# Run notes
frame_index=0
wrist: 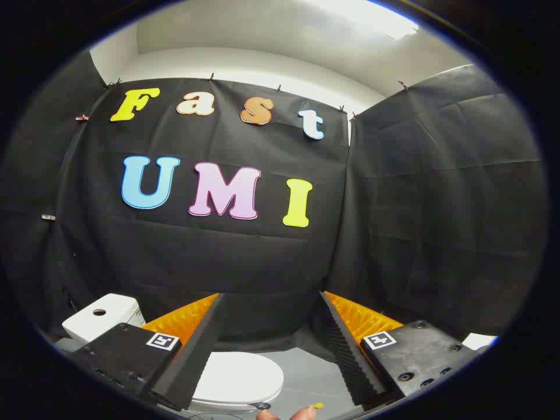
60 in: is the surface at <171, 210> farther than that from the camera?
No.
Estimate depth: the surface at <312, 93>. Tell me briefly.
51.0 in, roughly.
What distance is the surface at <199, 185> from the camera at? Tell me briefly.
Somewhere near 34.5 in.
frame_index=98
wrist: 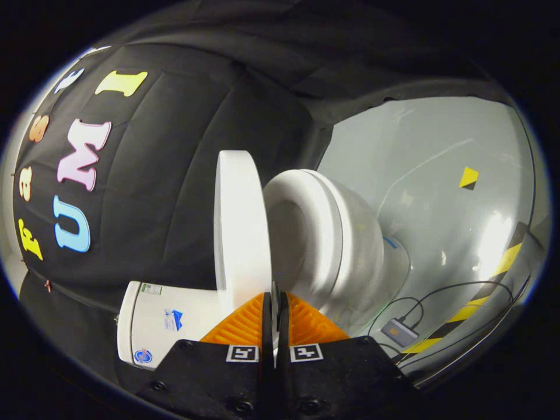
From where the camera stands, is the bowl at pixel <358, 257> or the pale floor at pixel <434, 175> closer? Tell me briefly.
That would be the bowl.
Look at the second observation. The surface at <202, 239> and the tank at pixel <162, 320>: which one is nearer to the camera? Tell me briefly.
The tank at pixel <162, 320>, it seems.
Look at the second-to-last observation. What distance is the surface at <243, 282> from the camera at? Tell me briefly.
36.0 in.
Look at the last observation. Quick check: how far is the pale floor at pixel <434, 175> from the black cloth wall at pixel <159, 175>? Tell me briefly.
It's about 36.7 in.
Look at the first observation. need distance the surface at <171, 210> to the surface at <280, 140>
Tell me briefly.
Approximately 30.6 in.
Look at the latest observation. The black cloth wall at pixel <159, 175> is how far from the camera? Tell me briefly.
I'd estimate 25.8 in.
